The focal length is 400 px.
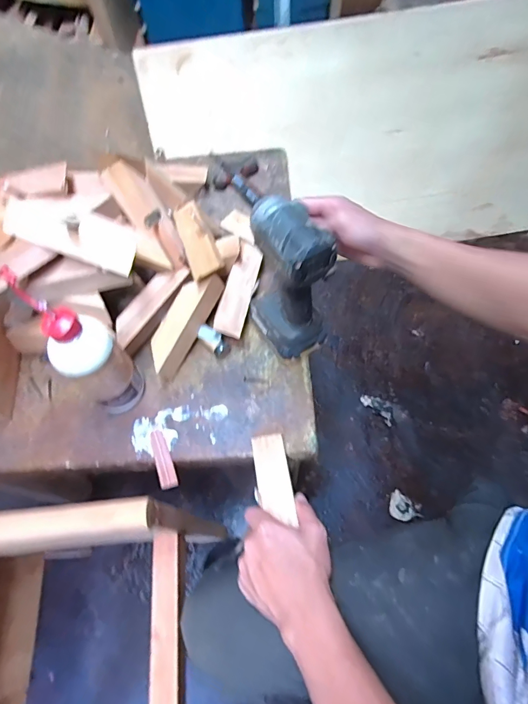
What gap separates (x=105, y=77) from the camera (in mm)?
1154

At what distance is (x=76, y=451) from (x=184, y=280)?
11.16 inches

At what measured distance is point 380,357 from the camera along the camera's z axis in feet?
3.792

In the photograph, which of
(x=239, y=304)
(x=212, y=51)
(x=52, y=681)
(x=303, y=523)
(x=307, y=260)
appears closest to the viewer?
(x=307, y=260)

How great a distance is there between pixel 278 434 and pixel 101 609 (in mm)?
752

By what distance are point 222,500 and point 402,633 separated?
701mm

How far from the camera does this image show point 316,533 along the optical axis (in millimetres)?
419

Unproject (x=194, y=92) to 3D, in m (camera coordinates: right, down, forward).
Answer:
(-0.202, -0.752, 1.160)

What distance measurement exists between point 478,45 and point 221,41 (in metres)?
0.694

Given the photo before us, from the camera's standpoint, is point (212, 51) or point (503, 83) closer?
point (212, 51)

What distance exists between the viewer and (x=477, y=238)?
4.381 feet

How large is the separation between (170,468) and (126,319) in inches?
8.87

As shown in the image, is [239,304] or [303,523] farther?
[239,304]

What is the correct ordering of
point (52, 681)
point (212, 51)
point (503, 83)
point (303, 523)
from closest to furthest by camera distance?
point (303, 523) < point (52, 681) < point (212, 51) < point (503, 83)

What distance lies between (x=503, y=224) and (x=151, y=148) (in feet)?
3.727

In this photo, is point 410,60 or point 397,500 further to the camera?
point 410,60

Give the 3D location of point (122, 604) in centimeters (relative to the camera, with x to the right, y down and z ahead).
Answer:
(-33.0, 58.9, 93.5)

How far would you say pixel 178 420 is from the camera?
55.6 centimetres

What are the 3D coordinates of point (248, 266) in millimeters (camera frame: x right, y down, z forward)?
(-25, -135, 635)

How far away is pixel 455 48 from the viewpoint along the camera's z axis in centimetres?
107.8

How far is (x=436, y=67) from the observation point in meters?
1.106

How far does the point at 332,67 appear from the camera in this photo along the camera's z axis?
1122mm

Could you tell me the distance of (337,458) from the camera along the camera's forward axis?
103.1 centimetres
